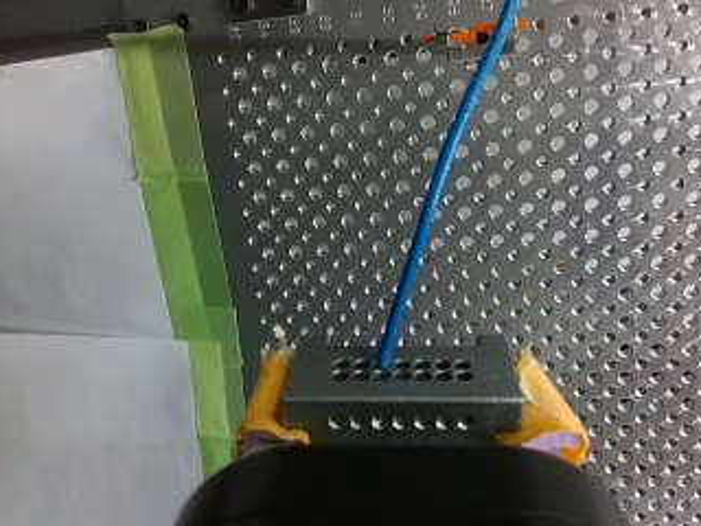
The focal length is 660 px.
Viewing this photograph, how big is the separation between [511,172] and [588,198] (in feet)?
0.17

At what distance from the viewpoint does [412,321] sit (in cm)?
46.0

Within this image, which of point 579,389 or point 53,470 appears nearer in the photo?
point 579,389

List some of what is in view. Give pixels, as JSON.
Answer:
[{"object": "orange-tipped clip", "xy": [467, 36]}, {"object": "grey plug", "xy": [404, 399]}]

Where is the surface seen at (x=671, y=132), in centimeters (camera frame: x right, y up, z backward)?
(19.3, 7.9, -39.0)

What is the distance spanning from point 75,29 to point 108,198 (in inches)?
4.46

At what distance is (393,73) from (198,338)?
0.789 feet

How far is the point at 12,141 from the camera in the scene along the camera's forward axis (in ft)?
1.61

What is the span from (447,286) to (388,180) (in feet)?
0.27

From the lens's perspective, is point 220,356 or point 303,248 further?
point 220,356

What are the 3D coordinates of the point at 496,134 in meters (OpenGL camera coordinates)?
(0.092, 0.081, -0.413)

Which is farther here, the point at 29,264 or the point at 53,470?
the point at 53,470

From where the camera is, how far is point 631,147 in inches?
15.64

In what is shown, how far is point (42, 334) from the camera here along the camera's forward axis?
0.54m

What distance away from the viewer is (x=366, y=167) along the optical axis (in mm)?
437

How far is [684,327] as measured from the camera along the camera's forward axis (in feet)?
1.38

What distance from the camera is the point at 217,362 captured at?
1.651ft

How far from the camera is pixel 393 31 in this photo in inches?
16.16
